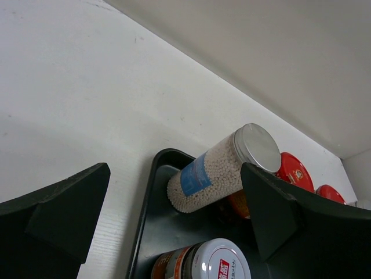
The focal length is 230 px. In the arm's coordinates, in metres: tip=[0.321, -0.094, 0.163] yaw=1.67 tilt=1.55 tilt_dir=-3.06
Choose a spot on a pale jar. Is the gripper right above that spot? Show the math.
Pale jar: at (214, 171)
Where the gripper would land: (99, 228)
Error right in the picture ≈ 0.083 m
Error up in the picture ≈ 0.048 m
Picture right, in the arm's axes = (cos(yaw), sin(yaw)) = (cos(1.67), sin(1.67)) = (-0.099, 0.995)
Picture up, in the arm's axes = (-sin(yaw), cos(yaw)) = (-0.995, -0.099)
Move = error right · picture right + error up · picture up = 0.083 · (-0.099, 0.995) + 0.048 · (-0.995, -0.099) = (-0.056, 0.078) m
New position = tip + move = (0.321, -0.094) + (-0.056, 0.078) = (0.265, -0.016) m
Distance to move = √((-0.056)² + 0.078²) = 0.096 m
Lined up (within 0.02 m)? 0.096 ≥ 0.02, so no
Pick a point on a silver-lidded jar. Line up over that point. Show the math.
Silver-lidded jar: at (225, 160)
Where the gripper would land: (99, 228)
Error right in the picture ≈ 0.080 m
Error up in the picture ≈ 0.051 m
Picture right, in the arm's axes = (cos(yaw), sin(yaw)) = (cos(1.67), sin(1.67)) = (-0.099, 0.995)
Picture up, in the arm's axes = (-sin(yaw), cos(yaw)) = (-0.995, -0.099)
Move = error right · picture right + error up · picture up = 0.080 · (-0.099, 0.995) + 0.051 · (-0.995, -0.099) = (-0.059, 0.075) m
New position = tip + move = (0.321, -0.094) + (-0.059, 0.075) = (0.262, -0.019) m
Distance to move = √((-0.059)² + 0.075²) = 0.095 m
Lined up to begin with (within 0.02 m)? 0.095 ≥ 0.02, so no
